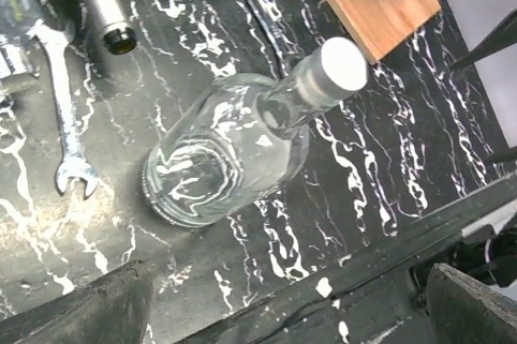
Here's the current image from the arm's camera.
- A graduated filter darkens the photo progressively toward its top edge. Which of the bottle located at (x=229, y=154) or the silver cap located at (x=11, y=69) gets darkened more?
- The silver cap.
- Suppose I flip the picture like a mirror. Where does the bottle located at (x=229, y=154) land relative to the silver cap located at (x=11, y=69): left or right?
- Left.
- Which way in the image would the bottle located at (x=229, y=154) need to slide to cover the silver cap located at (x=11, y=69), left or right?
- Left.
